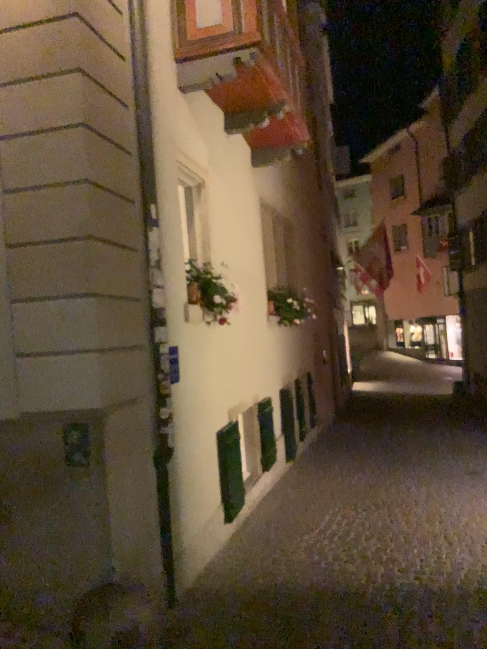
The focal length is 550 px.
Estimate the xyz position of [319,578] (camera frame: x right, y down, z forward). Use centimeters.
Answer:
(56, 189, 396)

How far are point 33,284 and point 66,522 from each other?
1.36m

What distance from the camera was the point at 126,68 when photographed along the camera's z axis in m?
3.64

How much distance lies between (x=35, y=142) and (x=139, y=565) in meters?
2.49

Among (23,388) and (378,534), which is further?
(378,534)

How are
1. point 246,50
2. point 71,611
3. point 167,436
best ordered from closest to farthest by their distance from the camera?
point 71,611 → point 167,436 → point 246,50

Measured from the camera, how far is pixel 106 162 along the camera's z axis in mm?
3203

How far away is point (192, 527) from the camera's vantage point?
4492mm

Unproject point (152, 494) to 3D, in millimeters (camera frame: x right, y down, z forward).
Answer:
(-539, 1057, 3256)

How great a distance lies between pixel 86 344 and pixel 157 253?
1.21 metres

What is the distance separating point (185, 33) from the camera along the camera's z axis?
453cm

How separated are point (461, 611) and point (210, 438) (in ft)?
7.75

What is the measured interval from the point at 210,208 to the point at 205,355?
133 cm

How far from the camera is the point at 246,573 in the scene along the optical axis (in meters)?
4.11

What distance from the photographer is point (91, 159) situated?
310cm

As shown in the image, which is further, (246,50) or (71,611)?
(246,50)

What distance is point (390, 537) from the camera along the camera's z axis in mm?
4680

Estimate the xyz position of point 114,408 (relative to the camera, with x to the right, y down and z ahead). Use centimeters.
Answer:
(-77, 55, 328)

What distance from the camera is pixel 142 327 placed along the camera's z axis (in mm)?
3535

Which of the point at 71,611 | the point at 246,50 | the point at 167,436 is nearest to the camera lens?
the point at 71,611

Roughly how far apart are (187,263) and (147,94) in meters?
1.32

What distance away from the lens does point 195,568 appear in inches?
166
